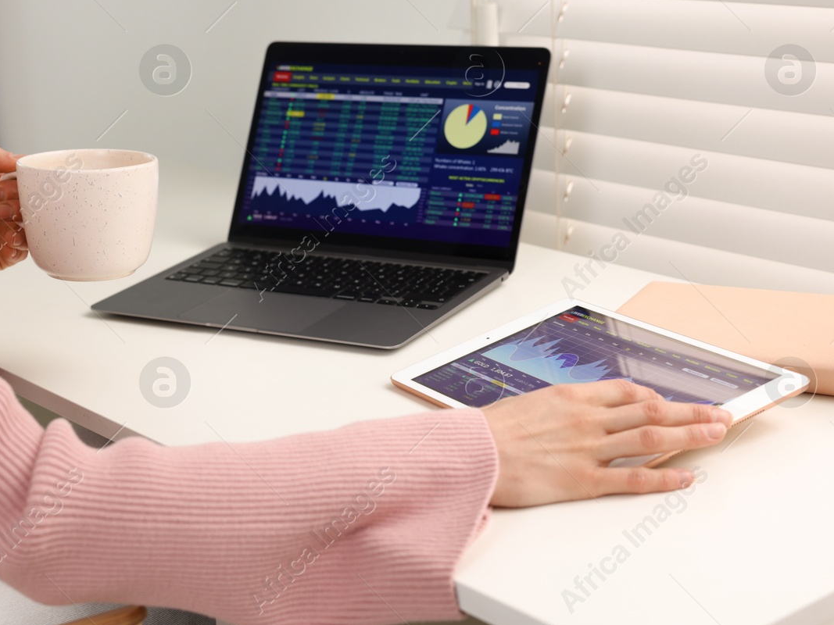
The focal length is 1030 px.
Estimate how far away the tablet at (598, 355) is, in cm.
84.0
